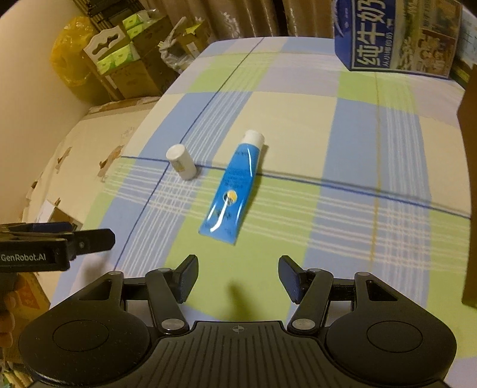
If the wrist camera were aimed at the white cap located at (254, 138), which way should it pan to aim at the small white bottle located at (181, 162), left or right?
(a) right (b) left
-> (b)
Would moving the small white bottle located at (181, 162) rightward in the camera view bring it horizontally closer to the white cap located at (254, 138)?
(a) yes (b) no
-> (a)
